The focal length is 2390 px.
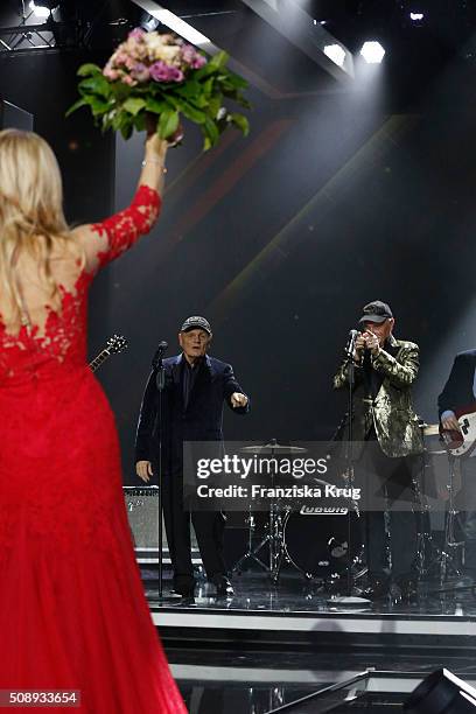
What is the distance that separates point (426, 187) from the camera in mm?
20125

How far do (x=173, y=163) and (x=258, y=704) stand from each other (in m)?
11.0

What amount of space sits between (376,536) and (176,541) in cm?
130

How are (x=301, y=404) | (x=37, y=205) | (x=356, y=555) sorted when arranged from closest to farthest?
(x=37, y=205), (x=356, y=555), (x=301, y=404)

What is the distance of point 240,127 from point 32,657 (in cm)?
148

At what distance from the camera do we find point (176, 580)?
1483 cm

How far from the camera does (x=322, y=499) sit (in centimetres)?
1575

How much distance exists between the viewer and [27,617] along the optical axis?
5.81 m

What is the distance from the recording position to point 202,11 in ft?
56.7

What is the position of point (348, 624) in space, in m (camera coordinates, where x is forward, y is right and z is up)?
(13.21, 0.61, -1.48)

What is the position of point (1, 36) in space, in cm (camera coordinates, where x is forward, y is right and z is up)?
(1939, -192, 260)

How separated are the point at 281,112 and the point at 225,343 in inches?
81.2

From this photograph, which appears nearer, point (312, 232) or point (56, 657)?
point (56, 657)

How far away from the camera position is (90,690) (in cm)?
580

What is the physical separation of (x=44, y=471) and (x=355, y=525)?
1097 centimetres

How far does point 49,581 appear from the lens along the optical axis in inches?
230

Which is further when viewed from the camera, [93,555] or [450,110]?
[450,110]

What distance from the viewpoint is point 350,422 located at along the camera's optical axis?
46.8ft

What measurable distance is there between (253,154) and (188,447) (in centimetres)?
632

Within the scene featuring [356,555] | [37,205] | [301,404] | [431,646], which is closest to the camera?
[37,205]

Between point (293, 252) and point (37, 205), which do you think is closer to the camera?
point (37, 205)

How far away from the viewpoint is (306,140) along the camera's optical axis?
20.7 m

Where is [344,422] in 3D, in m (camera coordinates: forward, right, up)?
(14.95, 0.67, -0.41)
